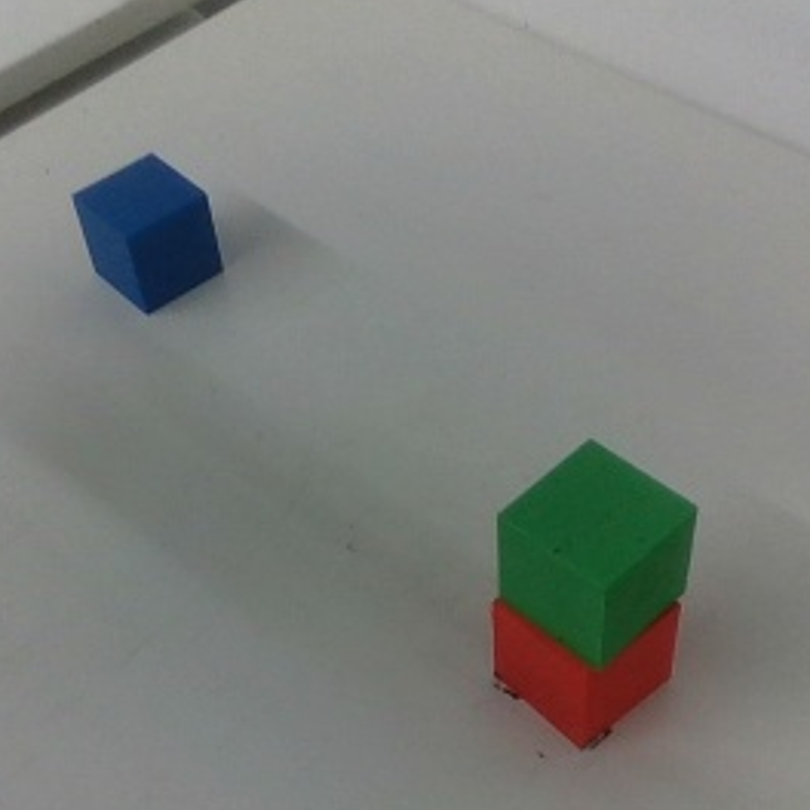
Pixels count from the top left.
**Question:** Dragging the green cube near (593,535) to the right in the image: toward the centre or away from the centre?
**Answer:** away from the centre

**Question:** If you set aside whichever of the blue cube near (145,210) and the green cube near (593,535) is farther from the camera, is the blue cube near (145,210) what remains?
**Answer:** no

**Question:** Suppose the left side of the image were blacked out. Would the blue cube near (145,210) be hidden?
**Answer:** yes

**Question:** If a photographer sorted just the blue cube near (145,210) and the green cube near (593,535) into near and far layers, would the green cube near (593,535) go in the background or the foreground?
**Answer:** the foreground

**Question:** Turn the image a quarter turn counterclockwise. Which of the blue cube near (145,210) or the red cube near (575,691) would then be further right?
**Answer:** the red cube

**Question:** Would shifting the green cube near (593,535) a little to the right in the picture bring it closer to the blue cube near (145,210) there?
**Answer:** no

